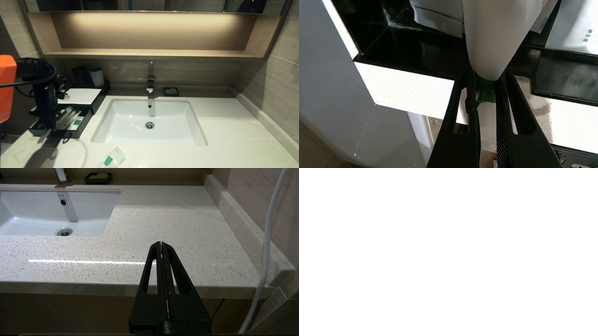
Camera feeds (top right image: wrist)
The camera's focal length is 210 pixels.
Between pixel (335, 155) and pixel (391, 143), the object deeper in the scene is pixel (335, 155).
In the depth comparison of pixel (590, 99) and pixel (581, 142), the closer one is pixel (590, 99).
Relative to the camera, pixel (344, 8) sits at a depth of five inches.
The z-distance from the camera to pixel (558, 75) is five inches.
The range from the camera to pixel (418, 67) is six inches.
